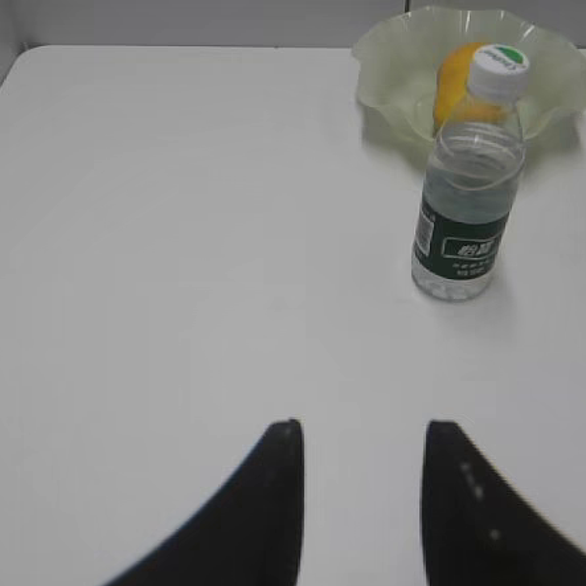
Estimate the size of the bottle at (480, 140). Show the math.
Actual size ≈ 16.6 cm
Edges: (442, 297), (504, 47)
Size in the image = √((504 − 442)² + (297 − 47)²) = 258 px
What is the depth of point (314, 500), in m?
0.355
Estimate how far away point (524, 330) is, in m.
0.440
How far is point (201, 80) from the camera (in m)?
0.640
